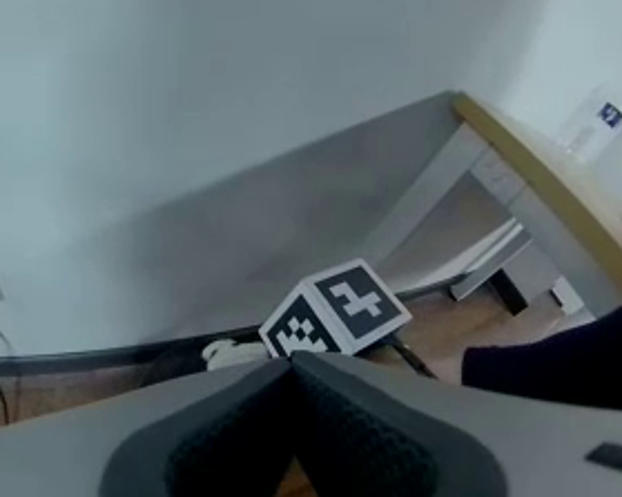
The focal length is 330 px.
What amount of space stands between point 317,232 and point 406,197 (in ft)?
0.503

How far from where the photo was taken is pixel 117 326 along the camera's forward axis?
0.536m

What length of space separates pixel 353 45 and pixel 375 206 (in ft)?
1.003

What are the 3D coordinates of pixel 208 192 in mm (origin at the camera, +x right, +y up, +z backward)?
(-118, 63, -372)

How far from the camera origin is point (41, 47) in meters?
0.171

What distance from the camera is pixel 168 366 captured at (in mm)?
722

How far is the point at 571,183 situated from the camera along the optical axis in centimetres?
38.6

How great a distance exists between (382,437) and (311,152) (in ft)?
1.147

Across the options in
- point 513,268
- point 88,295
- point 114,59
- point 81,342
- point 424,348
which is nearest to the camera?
point 114,59

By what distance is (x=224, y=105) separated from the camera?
0.936 ft

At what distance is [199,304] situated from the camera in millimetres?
588

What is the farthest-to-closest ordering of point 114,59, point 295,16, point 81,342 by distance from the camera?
point 81,342
point 295,16
point 114,59

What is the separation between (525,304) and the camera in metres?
1.534

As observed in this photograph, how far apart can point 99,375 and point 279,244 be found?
49.7cm

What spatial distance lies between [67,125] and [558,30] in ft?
2.154

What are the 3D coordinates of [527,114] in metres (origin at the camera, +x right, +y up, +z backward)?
(0.412, 0.237, -0.542)

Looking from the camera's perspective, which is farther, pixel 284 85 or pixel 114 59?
pixel 284 85

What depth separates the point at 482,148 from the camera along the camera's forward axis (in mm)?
381

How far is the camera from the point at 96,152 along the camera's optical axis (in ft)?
0.867

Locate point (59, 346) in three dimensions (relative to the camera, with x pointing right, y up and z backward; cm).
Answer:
(-44.6, -19.3, -51.6)

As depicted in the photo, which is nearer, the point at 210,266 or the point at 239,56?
the point at 239,56

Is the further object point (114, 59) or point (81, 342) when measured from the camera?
point (81, 342)

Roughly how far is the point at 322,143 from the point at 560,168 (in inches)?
14.09
